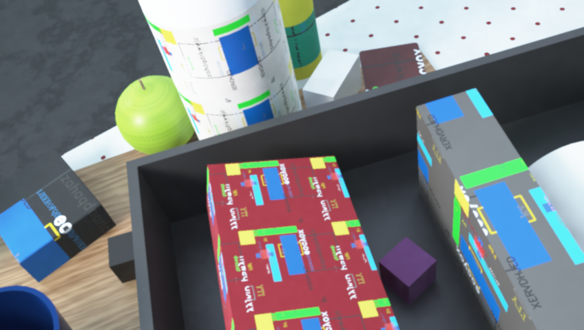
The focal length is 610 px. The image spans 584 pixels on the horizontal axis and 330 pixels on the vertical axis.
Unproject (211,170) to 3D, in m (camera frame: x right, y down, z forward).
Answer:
(-0.052, 0.004, 0.394)

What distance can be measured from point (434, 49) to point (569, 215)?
0.241 metres

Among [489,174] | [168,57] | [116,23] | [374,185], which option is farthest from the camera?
[116,23]

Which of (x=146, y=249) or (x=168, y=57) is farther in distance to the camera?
(x=168, y=57)

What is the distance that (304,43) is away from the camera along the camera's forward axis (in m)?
0.528

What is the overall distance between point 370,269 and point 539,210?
97mm

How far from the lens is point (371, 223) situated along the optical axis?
44.4 centimetres

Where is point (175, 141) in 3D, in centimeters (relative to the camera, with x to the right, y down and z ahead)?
(-9.4, -1.9, 49.5)

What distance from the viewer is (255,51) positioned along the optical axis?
0.399m

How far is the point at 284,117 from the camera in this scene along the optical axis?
0.424 m

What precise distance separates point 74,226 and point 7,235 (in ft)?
0.169

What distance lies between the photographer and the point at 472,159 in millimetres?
351

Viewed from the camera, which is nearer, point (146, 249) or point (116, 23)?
point (146, 249)

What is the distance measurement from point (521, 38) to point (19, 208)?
44.6 cm

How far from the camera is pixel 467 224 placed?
13.72 inches

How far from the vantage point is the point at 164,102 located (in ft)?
1.579

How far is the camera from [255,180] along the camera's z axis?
1.287 ft
